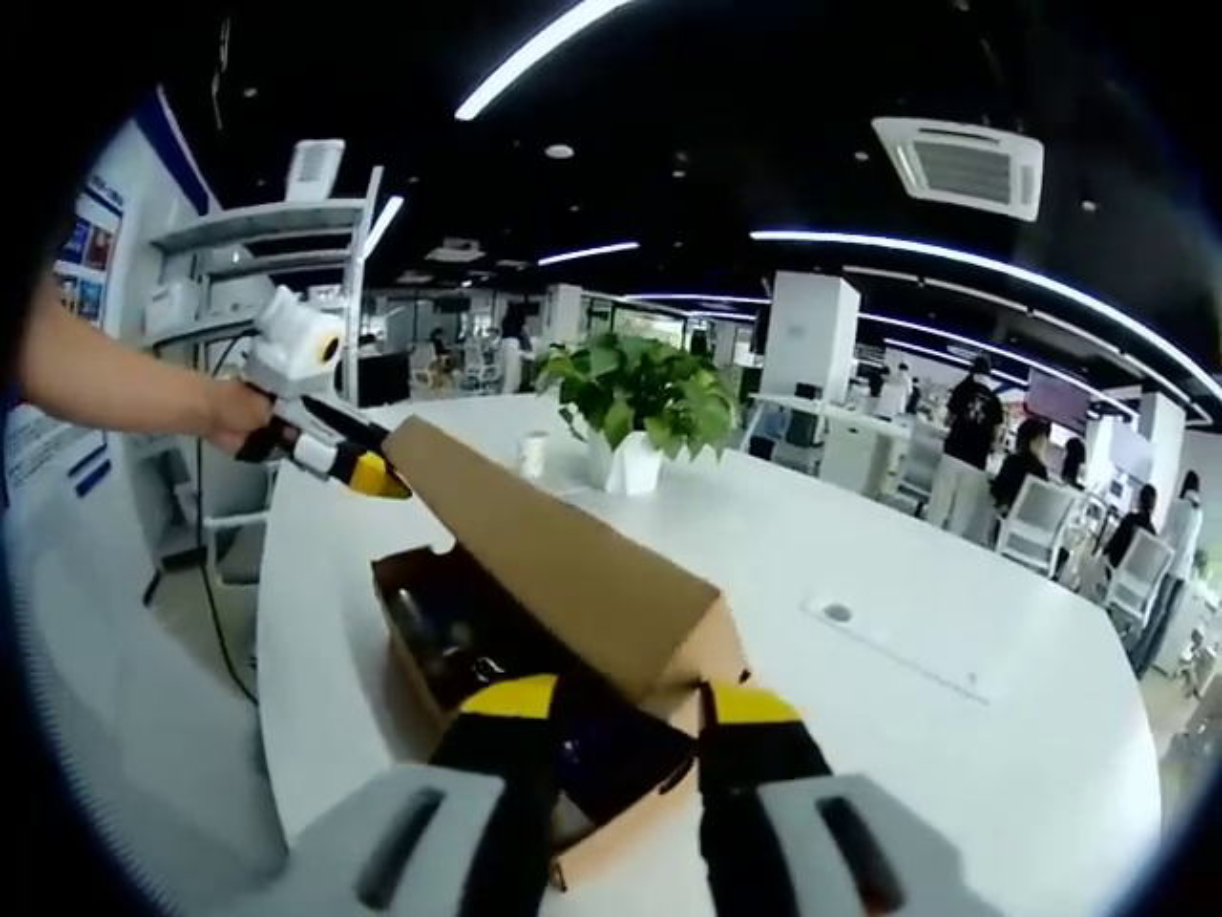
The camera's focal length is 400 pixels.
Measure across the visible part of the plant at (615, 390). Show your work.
True span ≈ 34.8 cm
Opposite edges: (540, 378), (734, 410)
Span in pixels = √((734 - 540)² + (410 - 378)²) = 197 px
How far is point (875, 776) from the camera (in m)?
0.222
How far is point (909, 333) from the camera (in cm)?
501.1
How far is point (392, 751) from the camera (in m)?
0.215
